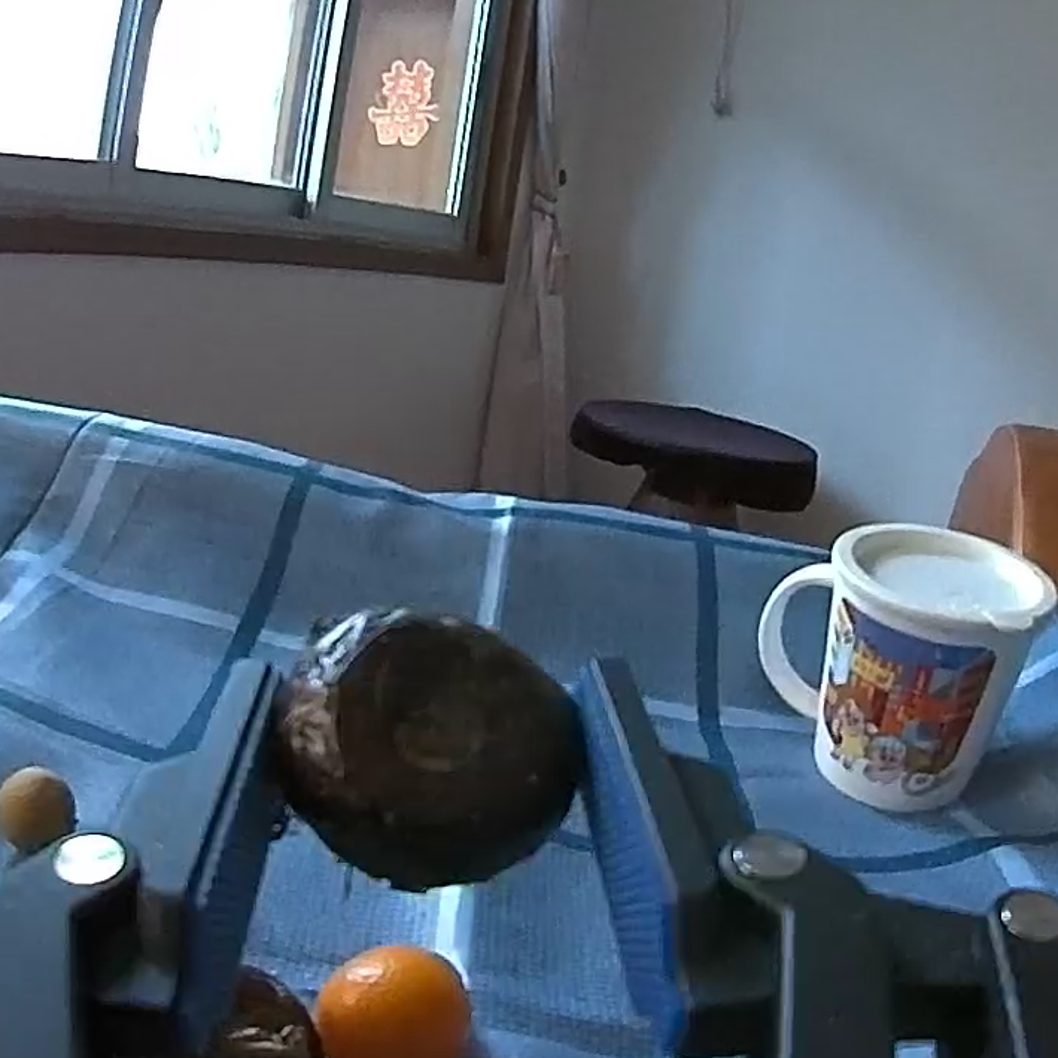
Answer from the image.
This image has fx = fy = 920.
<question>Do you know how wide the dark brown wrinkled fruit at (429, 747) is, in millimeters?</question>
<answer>Looks like 37 mm.</answer>
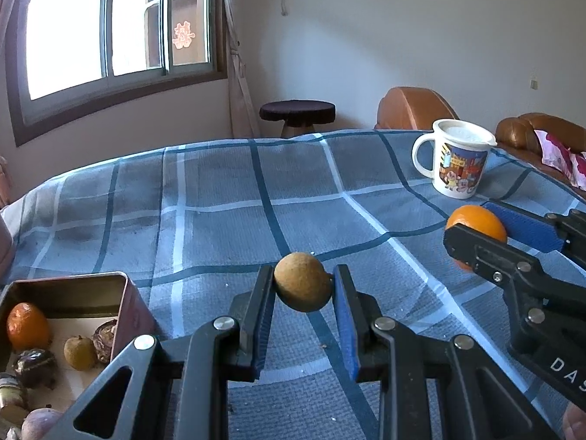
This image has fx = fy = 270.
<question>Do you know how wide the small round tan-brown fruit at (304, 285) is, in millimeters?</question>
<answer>Looks like 22 mm.</answer>
